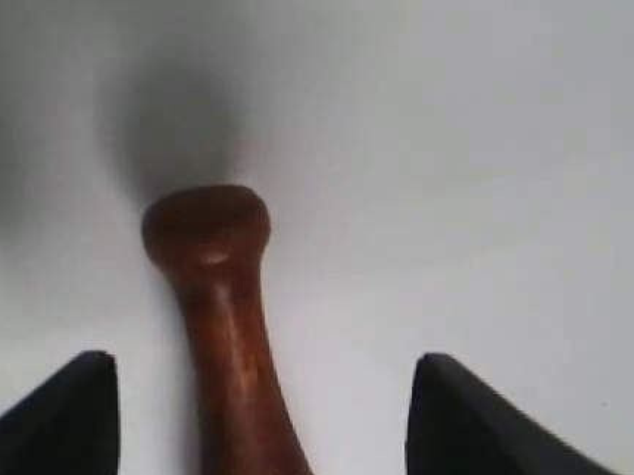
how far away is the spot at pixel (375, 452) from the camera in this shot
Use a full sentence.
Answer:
The spot at pixel (375, 452) appears at a camera distance of 18.2 cm.
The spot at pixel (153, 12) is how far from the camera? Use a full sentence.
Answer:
The camera sees the spot at pixel (153, 12) at a depth of 13.9 cm.
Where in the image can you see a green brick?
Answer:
I don't see any green brick in this image.
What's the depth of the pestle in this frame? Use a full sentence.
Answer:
Seen from the camera, the pestle lies at a depth of 14.2 cm.
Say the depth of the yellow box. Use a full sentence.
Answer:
I don't see any yellow box in this image.
